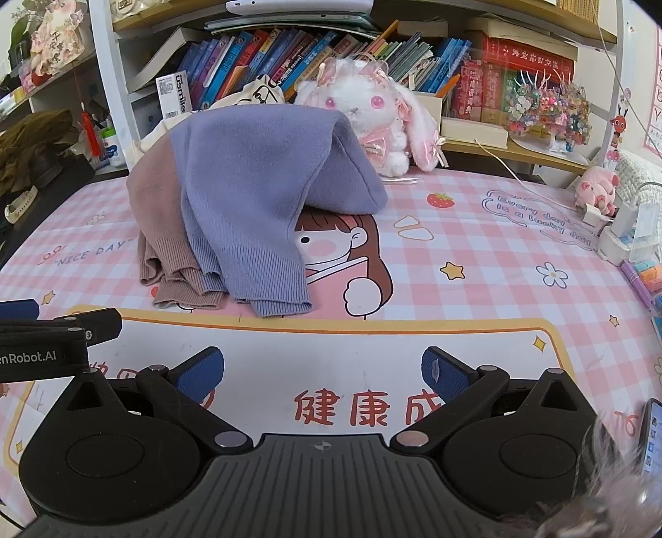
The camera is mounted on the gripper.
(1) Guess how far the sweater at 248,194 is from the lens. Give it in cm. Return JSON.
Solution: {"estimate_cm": 28.7}
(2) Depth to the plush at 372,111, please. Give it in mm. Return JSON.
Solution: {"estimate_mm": 353}
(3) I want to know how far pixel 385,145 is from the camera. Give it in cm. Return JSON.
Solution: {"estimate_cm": 38.8}
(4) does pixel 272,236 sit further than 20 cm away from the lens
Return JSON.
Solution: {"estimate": true}
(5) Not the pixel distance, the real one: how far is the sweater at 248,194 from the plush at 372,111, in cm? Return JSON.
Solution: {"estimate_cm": 20.1}
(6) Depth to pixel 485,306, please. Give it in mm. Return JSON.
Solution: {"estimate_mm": 245}
